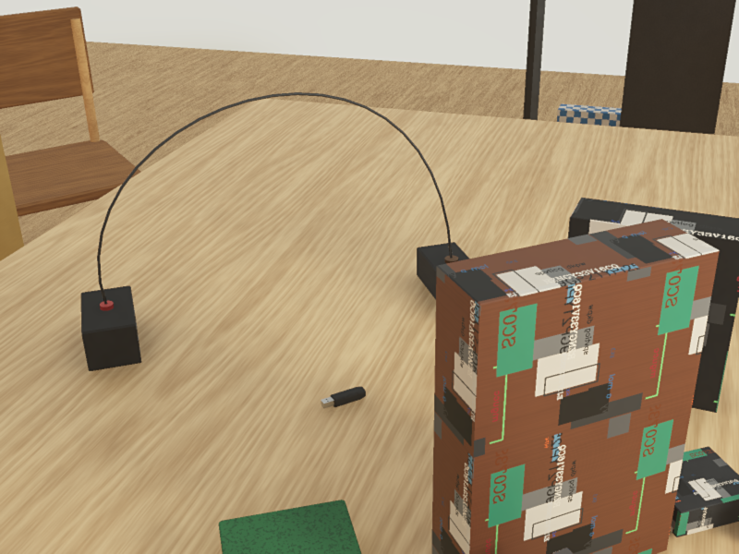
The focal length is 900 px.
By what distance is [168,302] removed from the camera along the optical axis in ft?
3.836

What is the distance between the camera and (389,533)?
2.580 ft

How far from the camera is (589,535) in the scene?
71.2 cm

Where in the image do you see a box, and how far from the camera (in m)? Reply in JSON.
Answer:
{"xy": [567, 391], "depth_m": 0.633}

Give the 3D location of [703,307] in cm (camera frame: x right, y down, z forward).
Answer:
(24.1, 2.2, 65.2)

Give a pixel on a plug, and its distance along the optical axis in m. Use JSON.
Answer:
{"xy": [344, 397], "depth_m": 0.953}

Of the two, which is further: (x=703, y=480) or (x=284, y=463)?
(x=284, y=463)

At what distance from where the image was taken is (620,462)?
2.259 ft

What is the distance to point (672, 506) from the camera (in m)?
0.738

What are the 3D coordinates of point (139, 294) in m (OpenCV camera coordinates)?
(-0.305, 0.023, 1.191)

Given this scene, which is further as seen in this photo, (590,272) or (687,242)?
(687,242)

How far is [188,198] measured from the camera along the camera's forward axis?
1489 mm

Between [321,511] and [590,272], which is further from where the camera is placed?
[321,511]

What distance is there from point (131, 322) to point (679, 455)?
60.5 centimetres

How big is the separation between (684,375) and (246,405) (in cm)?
47.0

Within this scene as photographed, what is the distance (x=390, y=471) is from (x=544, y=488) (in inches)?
8.82

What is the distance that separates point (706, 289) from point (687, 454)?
24.7cm

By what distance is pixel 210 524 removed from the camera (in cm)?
80.0

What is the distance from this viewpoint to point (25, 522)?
31.79 inches
